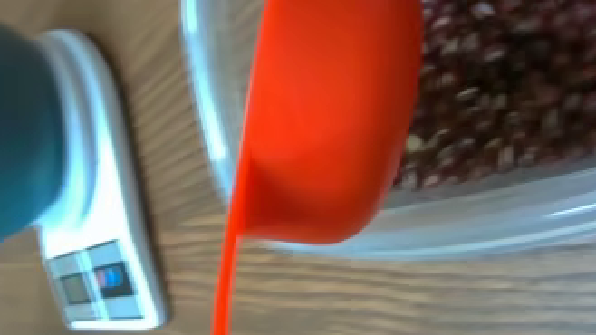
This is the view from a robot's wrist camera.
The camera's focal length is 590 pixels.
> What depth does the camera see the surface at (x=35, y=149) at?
About 34.5 centimeters from the camera.
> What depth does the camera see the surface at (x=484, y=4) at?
About 17.8 centimeters from the camera.
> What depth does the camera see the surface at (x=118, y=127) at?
About 37.2 centimeters from the camera.
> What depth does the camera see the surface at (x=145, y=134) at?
About 37.4 centimeters from the camera.
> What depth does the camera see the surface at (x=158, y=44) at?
About 35.3 centimeters from the camera.
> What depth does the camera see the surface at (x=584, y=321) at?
About 18.8 centimeters from the camera.
